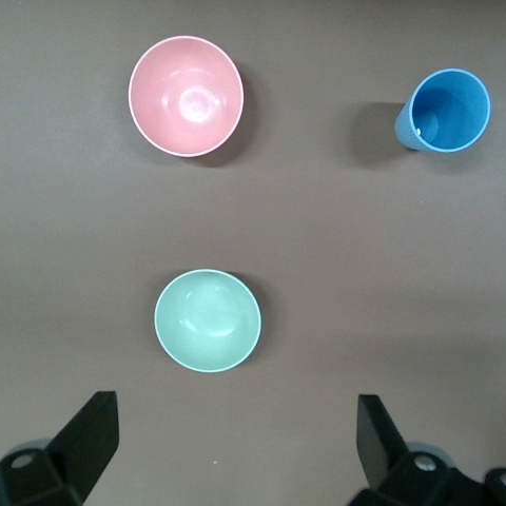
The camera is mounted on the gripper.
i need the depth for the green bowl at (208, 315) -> About 56.3 cm.
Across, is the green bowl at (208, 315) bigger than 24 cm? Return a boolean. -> False
